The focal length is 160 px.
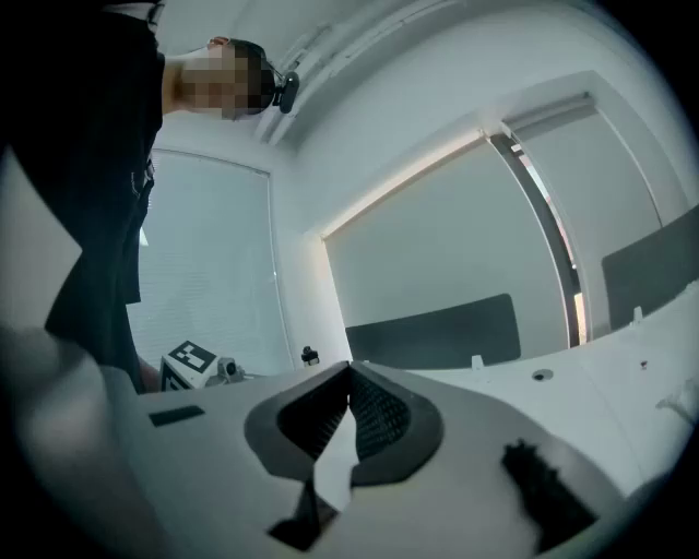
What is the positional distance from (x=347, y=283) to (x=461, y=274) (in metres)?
0.680

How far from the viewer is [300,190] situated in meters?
1.209

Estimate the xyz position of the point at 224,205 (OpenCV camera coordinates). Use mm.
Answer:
(-815, -473, 849)

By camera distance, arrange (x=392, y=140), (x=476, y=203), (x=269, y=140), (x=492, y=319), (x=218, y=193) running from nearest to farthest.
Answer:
(x=492, y=319)
(x=476, y=203)
(x=392, y=140)
(x=218, y=193)
(x=269, y=140)

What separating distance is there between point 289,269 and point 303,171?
852 mm

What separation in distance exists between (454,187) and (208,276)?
1.347 metres

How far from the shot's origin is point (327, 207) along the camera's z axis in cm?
100.9

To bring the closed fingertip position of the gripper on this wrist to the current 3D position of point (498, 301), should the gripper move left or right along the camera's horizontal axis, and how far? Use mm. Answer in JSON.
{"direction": "right", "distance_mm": 496}

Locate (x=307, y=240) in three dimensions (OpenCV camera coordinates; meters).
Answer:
(-0.323, -0.283, 1.165)

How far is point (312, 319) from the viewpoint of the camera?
1035mm

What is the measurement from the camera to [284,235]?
1.059 metres

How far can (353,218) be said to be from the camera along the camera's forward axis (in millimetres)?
1054

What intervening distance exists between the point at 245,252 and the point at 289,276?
31.5 cm

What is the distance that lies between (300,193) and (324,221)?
0.395 m

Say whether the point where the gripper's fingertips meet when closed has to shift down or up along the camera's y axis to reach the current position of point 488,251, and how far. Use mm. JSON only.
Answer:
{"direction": "up", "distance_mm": 172}

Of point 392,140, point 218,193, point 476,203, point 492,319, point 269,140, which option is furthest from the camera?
point 269,140

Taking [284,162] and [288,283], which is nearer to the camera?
[288,283]

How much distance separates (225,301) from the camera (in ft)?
2.494

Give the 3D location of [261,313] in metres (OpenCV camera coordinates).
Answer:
(-0.520, 0.201, 0.872)

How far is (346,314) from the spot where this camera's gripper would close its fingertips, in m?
1.019

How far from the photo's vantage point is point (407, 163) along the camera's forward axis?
726 millimetres

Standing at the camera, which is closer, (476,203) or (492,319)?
(492,319)

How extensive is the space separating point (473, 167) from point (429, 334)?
2.622ft

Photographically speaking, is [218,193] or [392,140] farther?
[218,193]

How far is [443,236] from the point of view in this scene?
0.706 meters

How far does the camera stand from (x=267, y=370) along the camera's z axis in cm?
80.2

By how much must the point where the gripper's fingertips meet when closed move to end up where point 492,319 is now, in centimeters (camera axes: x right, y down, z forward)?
(48.5, 8.4, 34.5)
